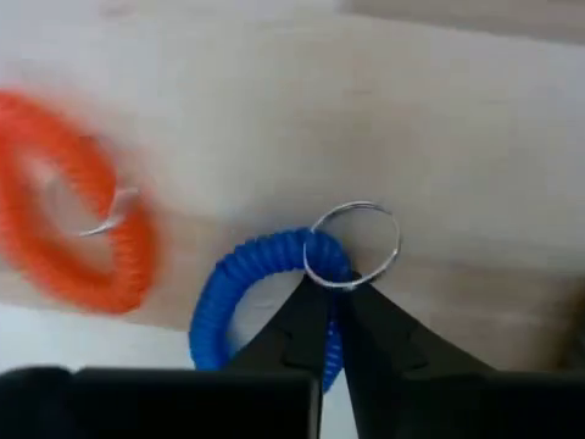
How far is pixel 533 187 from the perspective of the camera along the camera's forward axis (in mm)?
94

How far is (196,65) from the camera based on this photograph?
0.089 metres

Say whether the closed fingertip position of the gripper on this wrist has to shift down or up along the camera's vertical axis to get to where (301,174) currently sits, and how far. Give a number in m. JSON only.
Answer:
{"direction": "up", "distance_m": 0.030}

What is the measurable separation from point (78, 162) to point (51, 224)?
0.071 ft

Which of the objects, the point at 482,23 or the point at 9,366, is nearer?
the point at 482,23

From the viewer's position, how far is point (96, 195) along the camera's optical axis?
9.6 cm

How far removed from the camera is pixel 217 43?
87mm

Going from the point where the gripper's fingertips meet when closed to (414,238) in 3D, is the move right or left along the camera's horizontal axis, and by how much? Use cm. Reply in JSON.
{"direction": "right", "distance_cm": 2.0}

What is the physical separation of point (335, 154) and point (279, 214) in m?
0.020

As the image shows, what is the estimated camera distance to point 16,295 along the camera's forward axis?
0.115 m

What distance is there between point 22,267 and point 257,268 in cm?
6.5

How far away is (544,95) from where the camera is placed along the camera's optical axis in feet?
0.282

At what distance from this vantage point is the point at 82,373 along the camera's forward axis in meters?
0.035

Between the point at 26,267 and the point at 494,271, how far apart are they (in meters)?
0.123

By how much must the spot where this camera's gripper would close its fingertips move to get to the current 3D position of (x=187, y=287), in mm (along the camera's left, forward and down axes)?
(40, 1, 0)

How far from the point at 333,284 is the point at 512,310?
5.2 cm

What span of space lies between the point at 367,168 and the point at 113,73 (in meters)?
0.063

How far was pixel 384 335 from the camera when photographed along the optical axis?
0.069 m

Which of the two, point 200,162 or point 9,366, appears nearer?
point 200,162

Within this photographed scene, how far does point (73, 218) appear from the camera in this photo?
0.103 metres

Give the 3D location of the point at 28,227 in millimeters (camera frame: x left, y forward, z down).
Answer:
(69, 103, 2)

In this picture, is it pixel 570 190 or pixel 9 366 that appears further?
pixel 9 366

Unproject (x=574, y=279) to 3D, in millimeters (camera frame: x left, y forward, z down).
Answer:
(-73, 102, 16)

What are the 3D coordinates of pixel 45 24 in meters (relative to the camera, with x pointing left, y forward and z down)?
(0.055, 0.087, -0.043)

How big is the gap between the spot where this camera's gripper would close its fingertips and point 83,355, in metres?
0.080
